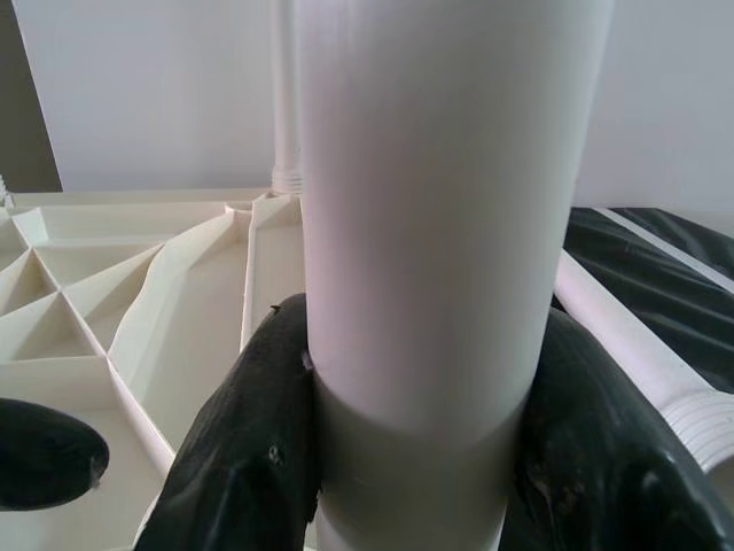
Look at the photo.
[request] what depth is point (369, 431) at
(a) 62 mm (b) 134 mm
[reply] (a)
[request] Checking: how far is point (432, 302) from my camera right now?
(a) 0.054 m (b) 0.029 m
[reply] (a)
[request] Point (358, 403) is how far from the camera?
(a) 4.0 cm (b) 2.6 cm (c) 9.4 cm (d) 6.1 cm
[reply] (d)
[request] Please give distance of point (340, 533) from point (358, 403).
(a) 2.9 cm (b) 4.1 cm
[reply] (a)
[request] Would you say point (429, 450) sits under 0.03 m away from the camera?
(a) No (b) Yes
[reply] (a)
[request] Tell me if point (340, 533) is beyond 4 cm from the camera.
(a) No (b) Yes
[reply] (b)
